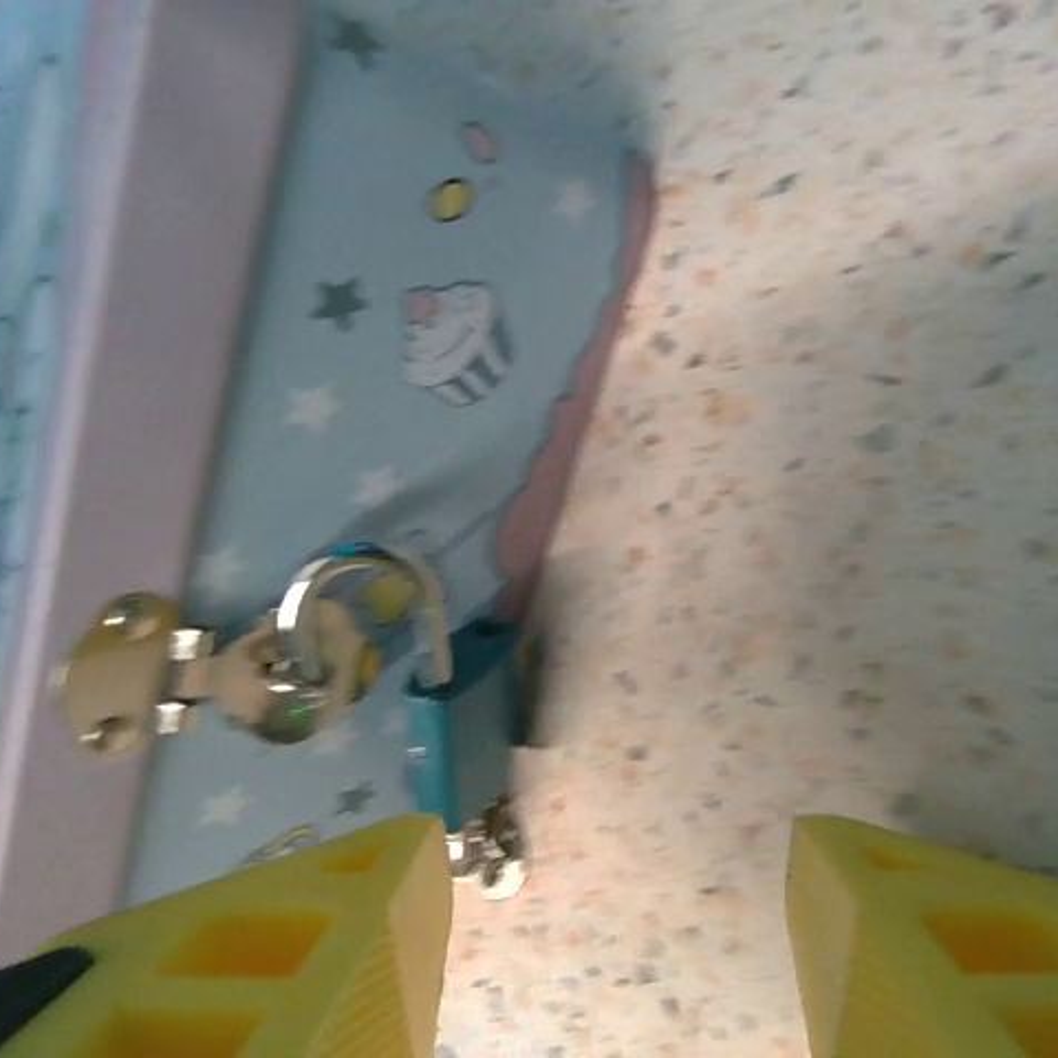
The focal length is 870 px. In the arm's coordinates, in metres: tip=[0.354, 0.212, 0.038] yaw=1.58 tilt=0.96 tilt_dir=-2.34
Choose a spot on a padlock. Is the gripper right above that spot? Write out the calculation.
Padlock: at (472, 710)
Spot straight below the gripper: (770, 824)
Offset right in the picture ≈ -0.041 m
Offset up in the picture ≈ 0.014 m
Picture right, in the arm's axes = (cos(yaw), sin(yaw)) = (cos(1.58), sin(1.58)) = (-0.009, 1.000)
Picture up, in the arm's axes = (-sin(yaw), cos(yaw)) = (-1.000, -0.009)
Move = offset right × picture right + offset up × picture up = -0.041 × (-0.009, 1.000) + 0.014 × (-1.000, -0.009) = (-0.014, -0.041) m
Goal = tip + move = (0.354, 0.212) + (-0.014, -0.041) = (0.340, 0.171) m
Length of the move = √((-0.014)² + (-0.041)²) = 0.043 m
Lined up (within 0.02 m)? 0.043 ≥ 0.02, so no
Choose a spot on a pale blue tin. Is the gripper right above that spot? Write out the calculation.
Pale blue tin: at (371, 287)
Spot straight below the gripper: (770, 824)
Offset right in the picture ≈ -0.023 m
Offset up in the picture ≈ 0.068 m
Picture right, in the arm's axes = (cos(yaw), sin(yaw)) = (cos(1.58), sin(1.58)) = (-0.009, 1.000)
Picture up, in the arm's axes = (-sin(yaw), cos(yaw)) = (-1.000, -0.009)
Move = offset right × picture right + offset up × picture up = -0.023 × (-0.009, 1.000) + 0.068 × (-1.000, -0.009) = (-0.068, -0.024) m
Goal = tip + move = (0.354, 0.212) + (-0.068, -0.024) = (0.286, 0.188) m
Length of the move = √((-0.068)² + (-0.024)²) = 0.072 m
Lined up (within 0.02 m)? 0.072 ≥ 0.02, so no
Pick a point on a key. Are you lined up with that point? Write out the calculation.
Key: at (486, 849)
Spot straight below the gripper: (770, 824)
Offset right in the picture ≈ -0.055 m
Offset up in the picture ≈ -0.009 m
Picture right, in the arm's axes = (cos(yaw), sin(yaw)) = (cos(1.58), sin(1.58)) = (-0.009, 1.000)
Picture up, in the arm's axes = (-sin(yaw), cos(yaw)) = (-1.000, -0.009)
Move = offset right × picture right + offset up × picture up = -0.055 × (-0.009, 1.000) + (-0.009) × (-1.000, -0.009) = (0.009, -0.055) m
Goal = tip + move = (0.354, 0.212) + (0.009, -0.055) = (0.363, 0.157) m
Length of the move = √(0.009² + (-0.055)²) = 0.056 m
Lined up (within 0.02 m)? 0.056 ≥ 0.02, so no
